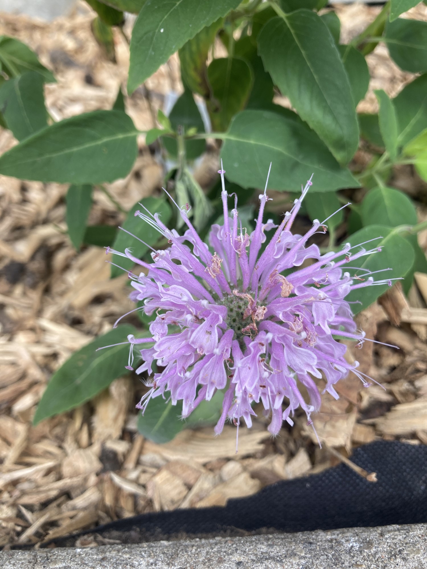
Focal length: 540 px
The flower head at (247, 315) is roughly 65 mm across.
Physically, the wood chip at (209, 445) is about 44 mm in length.
